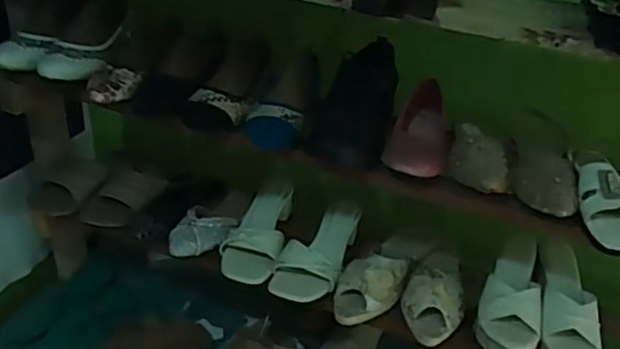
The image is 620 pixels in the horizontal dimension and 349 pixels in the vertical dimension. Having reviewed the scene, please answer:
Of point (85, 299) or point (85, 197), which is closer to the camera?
point (85, 197)

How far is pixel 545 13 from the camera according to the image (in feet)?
2.396

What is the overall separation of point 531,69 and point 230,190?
553 mm

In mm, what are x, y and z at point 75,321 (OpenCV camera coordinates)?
(-440, 276, 1174)

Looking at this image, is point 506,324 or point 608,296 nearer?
point 506,324

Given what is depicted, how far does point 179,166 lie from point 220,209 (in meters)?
0.105

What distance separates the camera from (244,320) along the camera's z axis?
1205 millimetres

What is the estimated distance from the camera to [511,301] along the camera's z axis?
87.2 centimetres

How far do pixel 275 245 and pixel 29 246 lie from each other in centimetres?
57.8

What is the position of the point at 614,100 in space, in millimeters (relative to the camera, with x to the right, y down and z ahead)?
(452, -111, 930)

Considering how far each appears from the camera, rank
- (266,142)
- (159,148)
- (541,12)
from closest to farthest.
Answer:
(541,12) → (266,142) → (159,148)

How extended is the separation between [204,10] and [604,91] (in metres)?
0.667

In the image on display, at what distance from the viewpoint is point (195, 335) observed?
1173 millimetres

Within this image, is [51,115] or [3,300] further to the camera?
[3,300]

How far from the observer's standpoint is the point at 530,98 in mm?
1013

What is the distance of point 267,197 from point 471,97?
1.274ft

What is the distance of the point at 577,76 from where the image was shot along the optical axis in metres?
0.967

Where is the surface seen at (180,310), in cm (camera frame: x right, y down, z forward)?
(-25.2, 26.4, 121.6)

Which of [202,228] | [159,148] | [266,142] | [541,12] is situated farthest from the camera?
[159,148]

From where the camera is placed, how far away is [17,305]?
1238 millimetres

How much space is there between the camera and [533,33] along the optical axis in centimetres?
67.8

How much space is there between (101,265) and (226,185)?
1.429 feet

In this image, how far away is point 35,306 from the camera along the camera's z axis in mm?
1236
